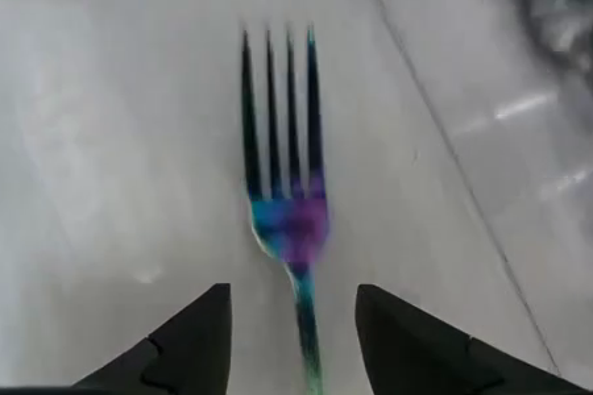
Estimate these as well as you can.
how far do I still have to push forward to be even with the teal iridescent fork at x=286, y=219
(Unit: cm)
That'd be 4.1cm.

